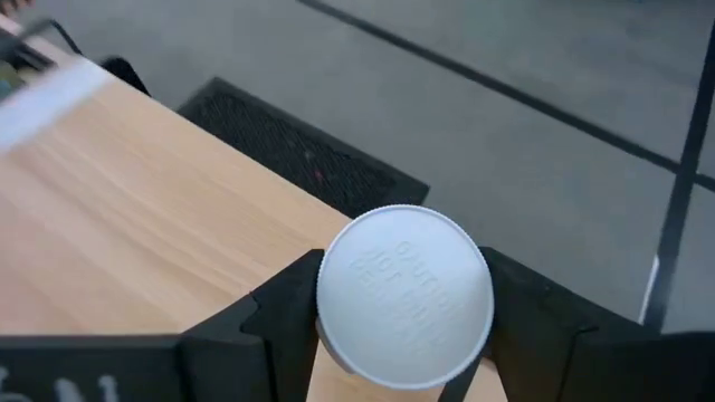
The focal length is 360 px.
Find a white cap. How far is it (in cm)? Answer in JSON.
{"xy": [406, 295], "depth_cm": 8.1}
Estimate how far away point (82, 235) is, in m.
0.240
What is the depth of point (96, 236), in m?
0.240
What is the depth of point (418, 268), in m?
0.084
